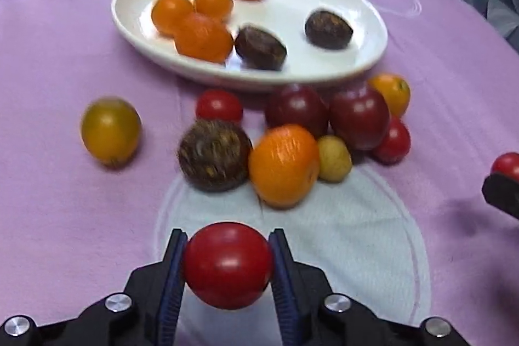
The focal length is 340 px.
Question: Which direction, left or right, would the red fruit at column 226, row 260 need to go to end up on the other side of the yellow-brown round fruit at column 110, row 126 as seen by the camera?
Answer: left

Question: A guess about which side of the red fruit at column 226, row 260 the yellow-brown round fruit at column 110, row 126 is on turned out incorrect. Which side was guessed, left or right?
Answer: right

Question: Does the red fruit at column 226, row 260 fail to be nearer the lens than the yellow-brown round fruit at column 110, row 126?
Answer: no

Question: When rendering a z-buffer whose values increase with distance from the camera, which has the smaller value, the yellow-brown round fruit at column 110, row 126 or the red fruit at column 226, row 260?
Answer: the red fruit

